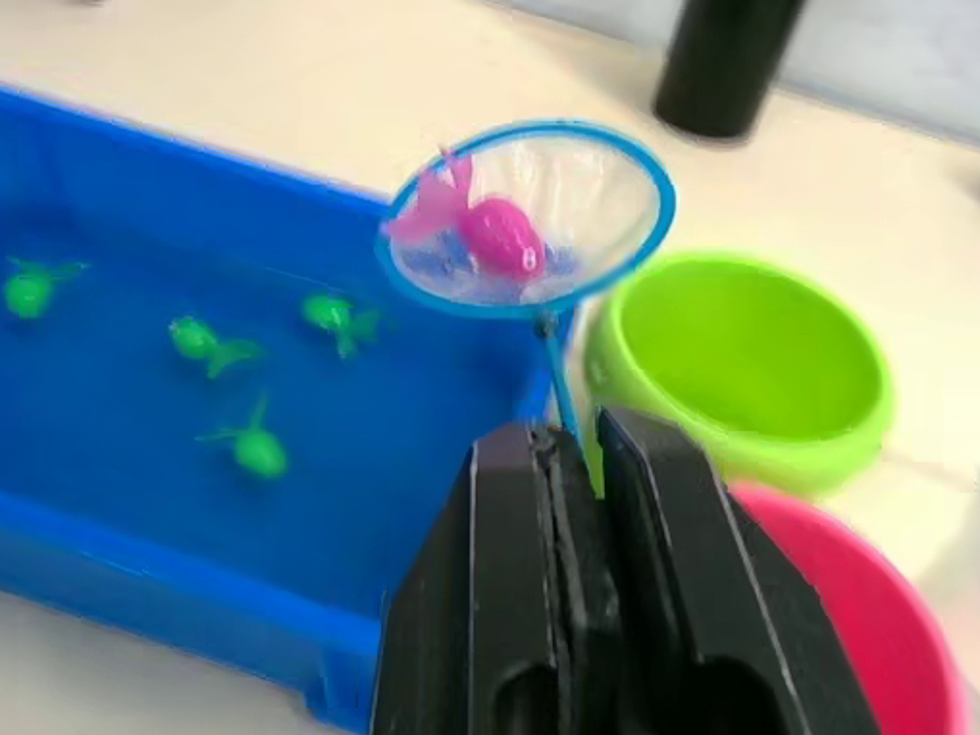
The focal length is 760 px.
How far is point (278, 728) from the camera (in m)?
0.247
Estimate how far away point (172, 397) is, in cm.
30.6
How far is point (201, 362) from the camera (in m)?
0.320
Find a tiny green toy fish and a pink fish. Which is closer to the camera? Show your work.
Tiny green toy fish: pixel (326, 312), depth: about 34.2 cm
Pink fish: pixel (497, 231), depth: about 20.2 cm
Depths: 20.2 < 34.2
Closer to the camera: pink fish
